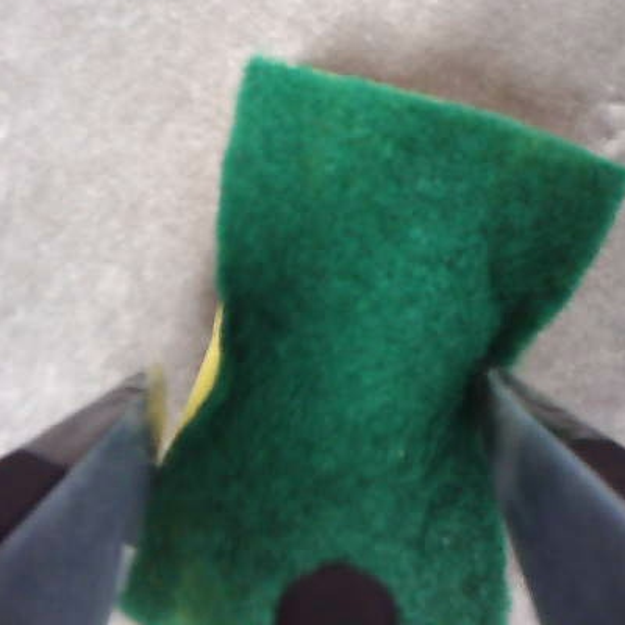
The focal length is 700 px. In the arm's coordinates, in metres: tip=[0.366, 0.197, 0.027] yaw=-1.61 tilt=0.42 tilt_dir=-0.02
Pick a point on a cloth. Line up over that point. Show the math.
Cloth: at (391, 346)
Going straight down, the gripper lands at: (324, 383)
Offset right in the picture ≈ 0.011 m
Offset up in the picture ≈ 0.008 m
Picture right, in the arm's axes = (cos(yaw), sin(yaw)) = (cos(-1.61), sin(-1.61)) = (-0.039, -0.999)
Picture up, in the arm's axes = (-sin(yaw), cos(yaw)) = (0.999, -0.039)
Move = offset right × picture right + offset up × picture up = 0.011 × (-0.039, -0.999) + 0.008 × (0.999, -0.039) = (0.008, -0.011) m
Goal = tip + move = (0.366, 0.197) + (0.008, -0.011) = (0.374, 0.186) m
Distance to move = √(0.008² + (-0.011)²) = 0.014 m
Lined up to begin with (within 0.02 m)? 0.014 < 0.02, so yes
